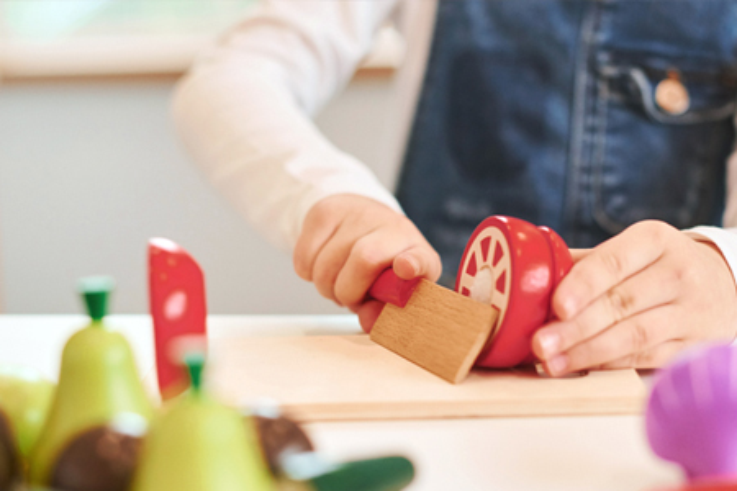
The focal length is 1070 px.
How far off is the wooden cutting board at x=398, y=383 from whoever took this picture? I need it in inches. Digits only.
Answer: 17.7
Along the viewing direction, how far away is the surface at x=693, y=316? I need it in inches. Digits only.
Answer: 19.2
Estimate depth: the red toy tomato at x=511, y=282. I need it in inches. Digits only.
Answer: 17.3
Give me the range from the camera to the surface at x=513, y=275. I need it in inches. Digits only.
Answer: 17.3
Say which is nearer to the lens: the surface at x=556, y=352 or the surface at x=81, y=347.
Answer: surface at x=81, y=347
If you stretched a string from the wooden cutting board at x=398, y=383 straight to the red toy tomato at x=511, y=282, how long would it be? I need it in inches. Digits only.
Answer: 2.5
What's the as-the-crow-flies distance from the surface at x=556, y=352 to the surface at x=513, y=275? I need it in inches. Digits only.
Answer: 1.5
